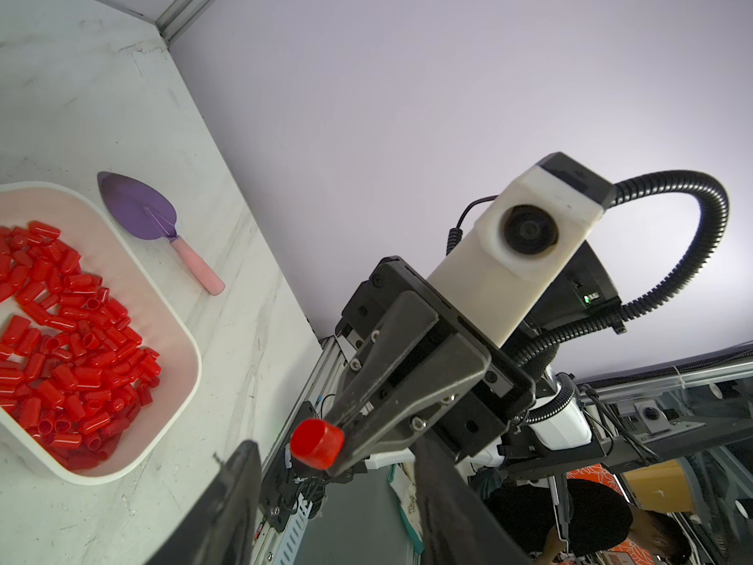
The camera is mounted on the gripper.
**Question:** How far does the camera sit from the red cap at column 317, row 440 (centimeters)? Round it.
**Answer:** 10 centimeters

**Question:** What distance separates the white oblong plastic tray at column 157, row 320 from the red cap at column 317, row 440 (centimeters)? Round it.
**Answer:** 34 centimeters

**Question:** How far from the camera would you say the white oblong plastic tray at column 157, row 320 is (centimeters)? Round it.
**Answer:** 37 centimeters

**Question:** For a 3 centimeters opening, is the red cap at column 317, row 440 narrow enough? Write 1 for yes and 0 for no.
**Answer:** 1

